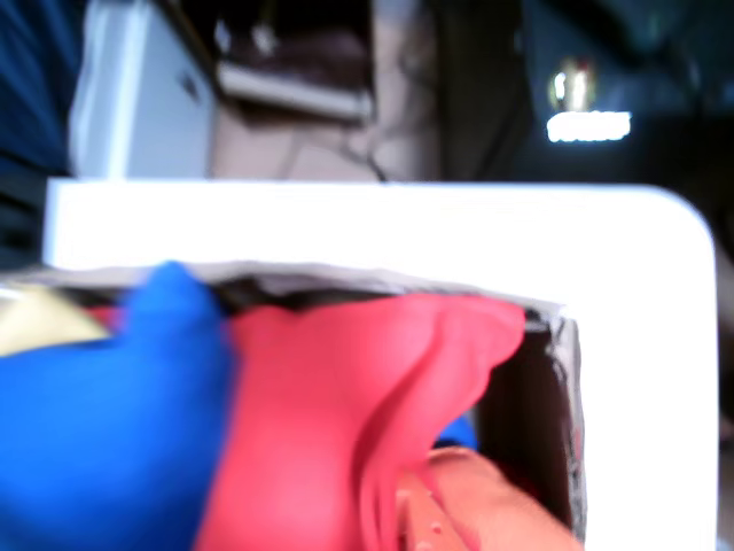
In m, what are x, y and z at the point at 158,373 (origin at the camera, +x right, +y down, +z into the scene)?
(-0.054, 0.024, 0.105)

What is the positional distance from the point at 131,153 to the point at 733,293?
0.699 metres

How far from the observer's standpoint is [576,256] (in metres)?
0.186

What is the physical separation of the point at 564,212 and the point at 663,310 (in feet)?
0.202

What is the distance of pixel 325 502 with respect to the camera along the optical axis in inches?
3.54

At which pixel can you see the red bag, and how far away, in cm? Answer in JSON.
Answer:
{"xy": [334, 426], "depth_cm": 9.7}

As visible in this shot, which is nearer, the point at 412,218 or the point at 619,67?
the point at 412,218

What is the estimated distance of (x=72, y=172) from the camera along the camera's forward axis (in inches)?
18.71

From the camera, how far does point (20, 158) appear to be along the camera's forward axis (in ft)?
0.732

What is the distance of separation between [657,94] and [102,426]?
0.405 meters

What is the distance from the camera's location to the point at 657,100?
30.9 cm

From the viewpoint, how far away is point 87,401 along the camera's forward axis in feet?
0.327

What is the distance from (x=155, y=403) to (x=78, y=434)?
0.019 meters

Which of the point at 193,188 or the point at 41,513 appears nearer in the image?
the point at 41,513

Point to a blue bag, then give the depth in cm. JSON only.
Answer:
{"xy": [104, 436], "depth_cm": 9.8}

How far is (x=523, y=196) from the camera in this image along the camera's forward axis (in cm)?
19.0

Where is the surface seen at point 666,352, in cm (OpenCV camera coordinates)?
(13.6, 3.2, 17.9)

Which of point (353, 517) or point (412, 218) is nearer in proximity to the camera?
point (353, 517)

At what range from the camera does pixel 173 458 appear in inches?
3.91
